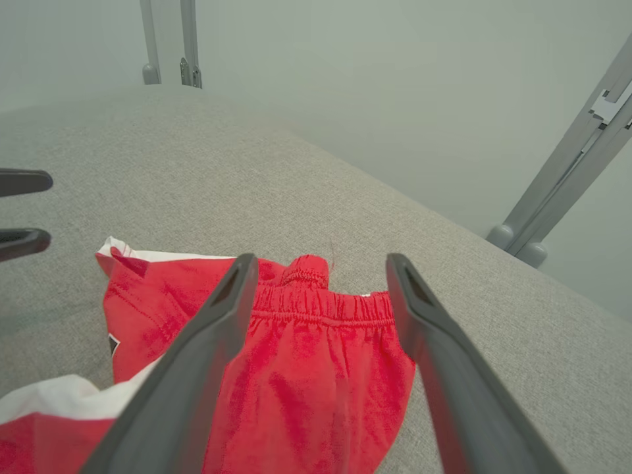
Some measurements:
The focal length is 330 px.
what depth is point (604,320) at
0.309 meters
Point (168,56) to point (539,198), how far?
1.014 meters
Give me the range from the camera to point (225,151).
0.389 meters
Estimate depth: point (271,74).
0.805 meters
Please tell me the depth of point (503,117) as seen from the camera.
0.532 meters
